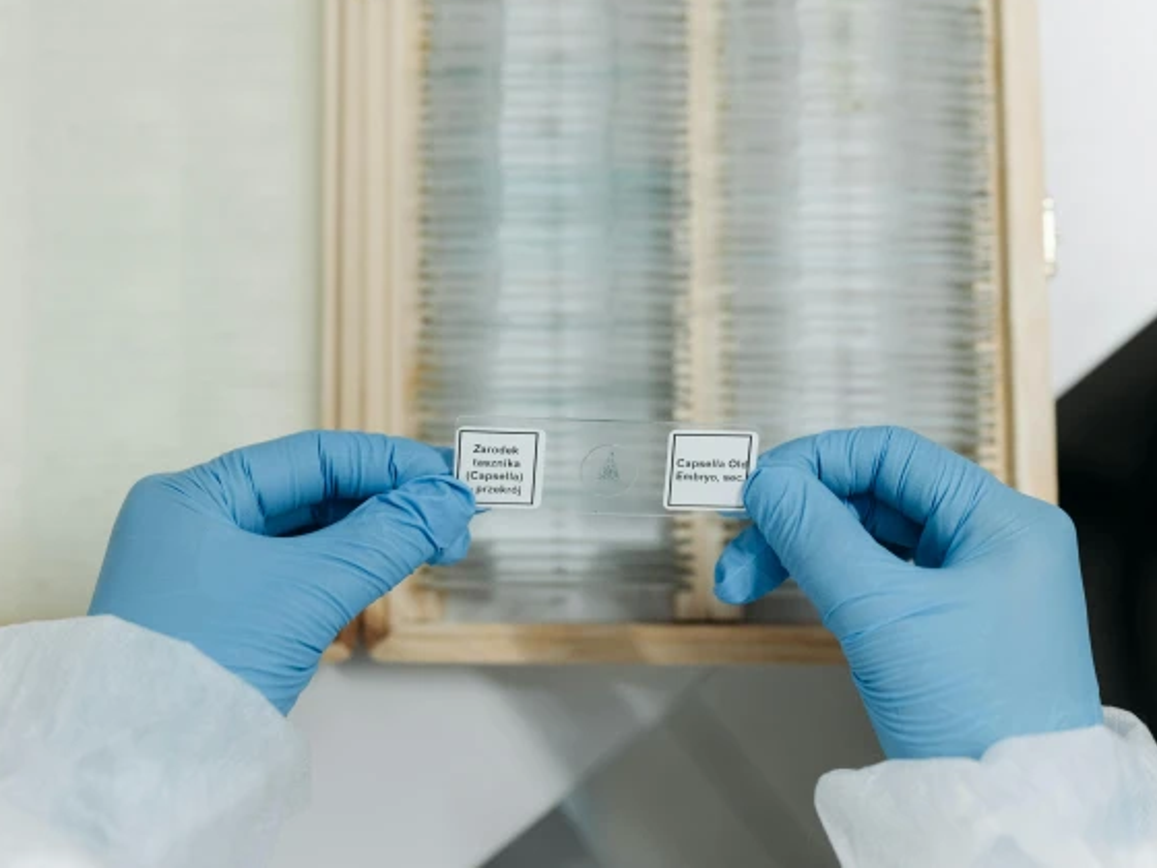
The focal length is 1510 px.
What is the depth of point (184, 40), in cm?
54.7
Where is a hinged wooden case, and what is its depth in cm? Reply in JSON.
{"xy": [168, 189], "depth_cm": 54.5}
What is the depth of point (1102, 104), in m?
0.586
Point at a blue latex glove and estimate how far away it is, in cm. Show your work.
Pixel: (939, 606)
Opposite edges: (765, 457), (1100, 722)
Span in pixels = sqrt((1100 - 765)**2 + (722 - 457)**2) = 427 px
True span ~ 13.0 cm
Depth = focal length * true span / span in pixels = 1510 * 13.0 / 427 = 46.0 cm
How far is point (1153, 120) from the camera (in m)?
0.584
